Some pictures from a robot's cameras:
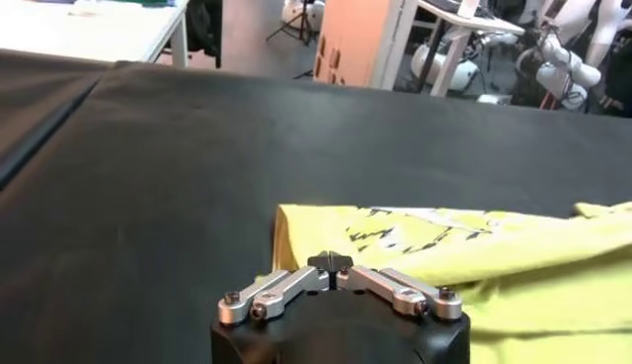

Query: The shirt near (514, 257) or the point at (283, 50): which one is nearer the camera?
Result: shirt near (514, 257)
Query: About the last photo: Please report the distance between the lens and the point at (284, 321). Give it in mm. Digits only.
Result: 153
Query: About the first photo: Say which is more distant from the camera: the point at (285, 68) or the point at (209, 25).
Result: point at (285, 68)
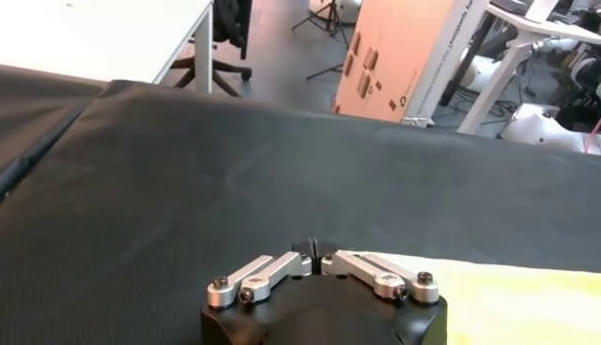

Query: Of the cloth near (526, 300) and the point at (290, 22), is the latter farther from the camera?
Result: Yes.
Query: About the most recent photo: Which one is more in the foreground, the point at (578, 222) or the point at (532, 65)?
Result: point at (578, 222)
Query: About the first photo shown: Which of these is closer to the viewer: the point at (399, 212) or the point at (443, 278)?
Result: point at (443, 278)
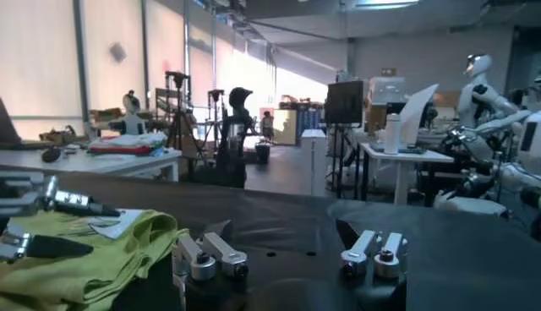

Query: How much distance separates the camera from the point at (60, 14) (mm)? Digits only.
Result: 3480
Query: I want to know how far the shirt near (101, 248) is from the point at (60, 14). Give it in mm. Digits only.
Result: 4424
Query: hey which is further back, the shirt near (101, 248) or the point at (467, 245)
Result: point at (467, 245)
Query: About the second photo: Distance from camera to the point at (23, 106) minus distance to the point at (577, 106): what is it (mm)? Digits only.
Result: -1524
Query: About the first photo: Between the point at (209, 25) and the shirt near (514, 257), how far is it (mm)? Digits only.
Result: 1811
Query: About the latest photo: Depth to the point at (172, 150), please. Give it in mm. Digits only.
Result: 1396
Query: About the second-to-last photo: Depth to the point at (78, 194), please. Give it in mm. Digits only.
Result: 219
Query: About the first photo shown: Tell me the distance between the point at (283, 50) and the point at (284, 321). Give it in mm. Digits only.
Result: 3090
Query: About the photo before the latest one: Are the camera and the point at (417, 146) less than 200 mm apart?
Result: No.
